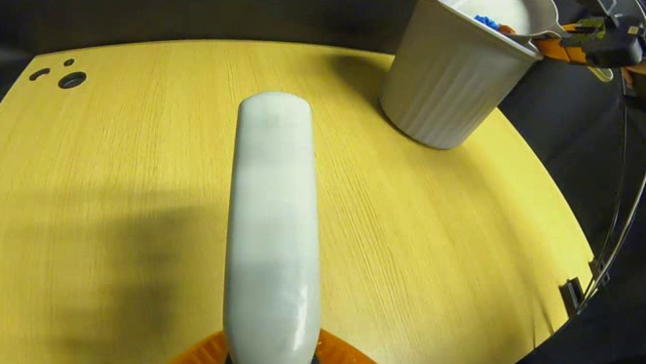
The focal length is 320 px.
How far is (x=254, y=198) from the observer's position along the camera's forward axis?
0.118m

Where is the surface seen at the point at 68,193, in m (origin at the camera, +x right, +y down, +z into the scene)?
(-0.293, 0.014, 0.275)

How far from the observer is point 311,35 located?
1.951ft

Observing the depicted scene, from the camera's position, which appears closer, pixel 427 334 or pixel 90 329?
pixel 90 329

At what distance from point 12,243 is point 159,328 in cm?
21.0

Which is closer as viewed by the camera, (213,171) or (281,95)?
(281,95)

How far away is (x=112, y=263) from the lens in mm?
249

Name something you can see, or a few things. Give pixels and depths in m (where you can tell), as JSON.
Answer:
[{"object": "cable", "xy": [642, 184]}, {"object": "wooden desktop", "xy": [102, 153], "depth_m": 0.324}, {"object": "white ribbed garbage bin", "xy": [452, 80], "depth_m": 0.402}, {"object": "pale broom", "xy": [273, 222], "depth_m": 0.114}]

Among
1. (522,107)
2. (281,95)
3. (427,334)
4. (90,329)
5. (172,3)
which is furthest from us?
(522,107)

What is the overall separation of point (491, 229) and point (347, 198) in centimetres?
24.6

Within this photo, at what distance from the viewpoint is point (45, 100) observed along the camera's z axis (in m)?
0.345

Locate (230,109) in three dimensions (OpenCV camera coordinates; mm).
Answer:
(-135, -123, 438)

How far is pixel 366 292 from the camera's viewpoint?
0.315m

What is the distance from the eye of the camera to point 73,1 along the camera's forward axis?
1.052 feet

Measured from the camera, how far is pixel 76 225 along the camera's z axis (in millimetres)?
257

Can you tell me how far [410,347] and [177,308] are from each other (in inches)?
9.66

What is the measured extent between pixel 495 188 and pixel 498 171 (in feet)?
0.207

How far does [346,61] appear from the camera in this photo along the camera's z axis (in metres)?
0.634
